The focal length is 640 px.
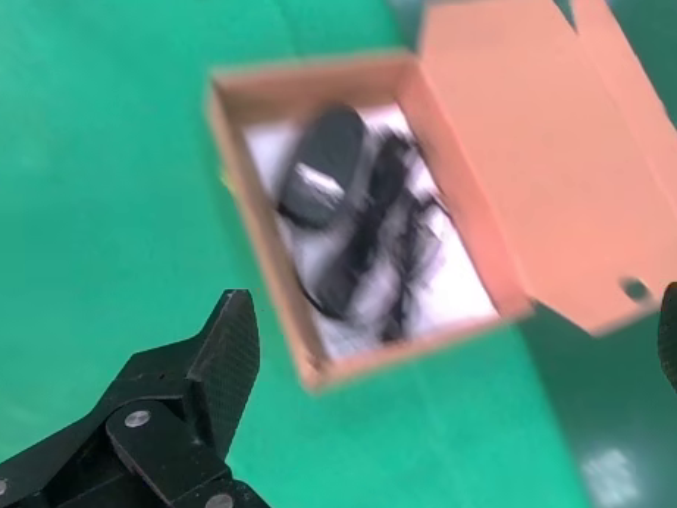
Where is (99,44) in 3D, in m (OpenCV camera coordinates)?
(-0.178, -0.158, 0.511)

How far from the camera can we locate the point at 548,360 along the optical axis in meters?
0.532

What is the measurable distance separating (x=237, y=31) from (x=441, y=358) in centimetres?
32.0

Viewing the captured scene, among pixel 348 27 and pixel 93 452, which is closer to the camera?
pixel 93 452

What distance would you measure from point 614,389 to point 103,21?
52.0 centimetres

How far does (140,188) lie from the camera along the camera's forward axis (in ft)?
1.572

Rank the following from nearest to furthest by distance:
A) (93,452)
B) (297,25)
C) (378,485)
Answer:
1. (93,452)
2. (378,485)
3. (297,25)

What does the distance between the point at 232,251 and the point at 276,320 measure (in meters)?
0.062

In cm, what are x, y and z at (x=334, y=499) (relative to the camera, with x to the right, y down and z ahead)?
(-0.2, 16.9, 43.8)

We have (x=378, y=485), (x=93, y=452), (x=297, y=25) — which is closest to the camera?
(x=93, y=452)

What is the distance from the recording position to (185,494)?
0.282ft

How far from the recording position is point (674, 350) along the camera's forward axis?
135mm

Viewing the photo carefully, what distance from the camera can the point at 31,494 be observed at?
0.300 feet

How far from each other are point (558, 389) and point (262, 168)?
0.998 feet

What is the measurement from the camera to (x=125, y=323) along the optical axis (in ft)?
1.450

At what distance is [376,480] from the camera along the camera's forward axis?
1.482 feet

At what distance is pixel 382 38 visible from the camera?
0.596 m

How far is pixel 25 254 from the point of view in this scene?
0.439 meters

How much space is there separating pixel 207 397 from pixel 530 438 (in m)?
0.439

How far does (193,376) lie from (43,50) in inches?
17.86

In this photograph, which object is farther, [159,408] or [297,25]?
[297,25]

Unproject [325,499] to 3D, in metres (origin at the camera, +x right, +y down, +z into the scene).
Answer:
(-0.008, 0.168, 0.436)
